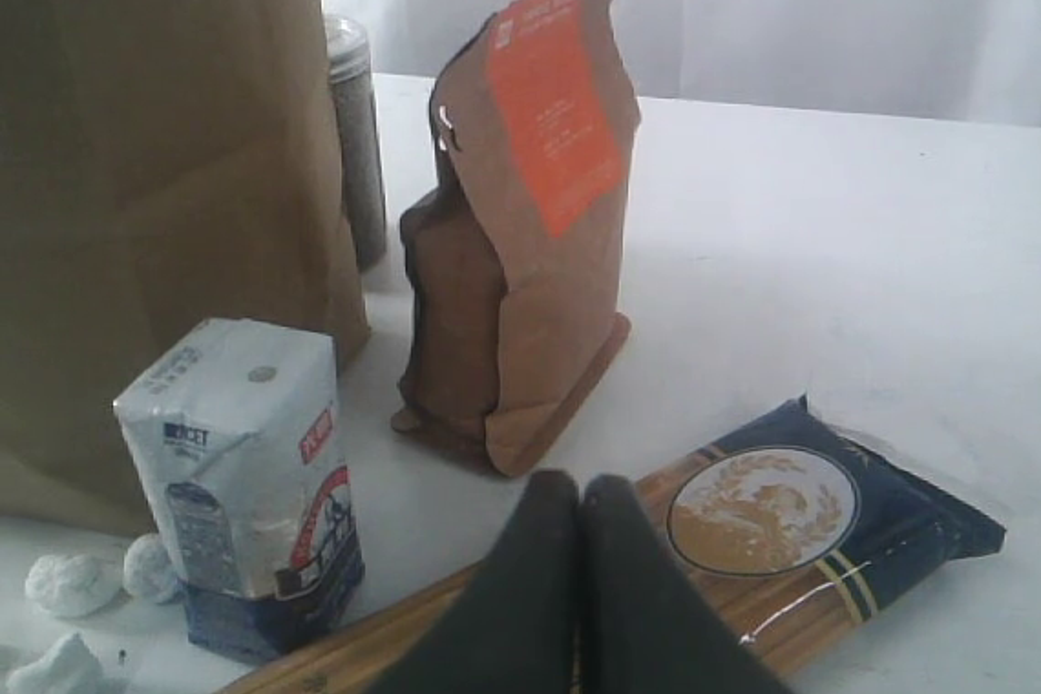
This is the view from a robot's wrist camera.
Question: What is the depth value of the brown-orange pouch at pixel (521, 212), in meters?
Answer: Somewhere near 0.319 m.

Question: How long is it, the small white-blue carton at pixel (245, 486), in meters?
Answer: Looks like 0.105 m.

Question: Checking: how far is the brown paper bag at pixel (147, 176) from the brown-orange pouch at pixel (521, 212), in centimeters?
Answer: Roughly 11.9 cm.

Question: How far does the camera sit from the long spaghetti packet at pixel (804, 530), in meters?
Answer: Somewhere near 0.310 m.

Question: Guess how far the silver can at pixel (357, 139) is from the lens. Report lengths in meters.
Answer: The camera is 0.469 m from the silver can at pixel (357, 139).

